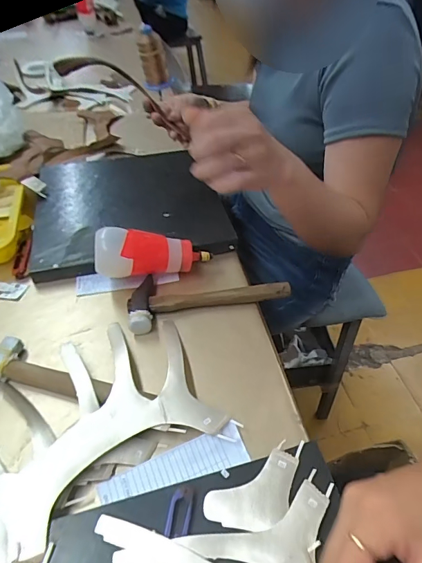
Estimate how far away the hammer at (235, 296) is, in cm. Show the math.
Opposite edges: (129, 328), (289, 285)
Actual span across the view ≈ 22.9 cm
Span in the image = √((289 - 129)² + (328 - 285)²) = 166 px
Focal length ≈ 400 px
Distance from the camera = focal length · actual span / span in the image = 400 · 22.9 / 166 = 55.2 cm
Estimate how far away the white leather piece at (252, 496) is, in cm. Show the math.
Opposite edges: (203, 513), (303, 444)
Actual span across the view ≈ 11.0 cm
Span in the image = √((303 - 203)² + (513 - 444)²) = 121 px
Distance from the camera = focal length · actual span / span in the image = 400 · 11.0 / 121 = 36.4 cm
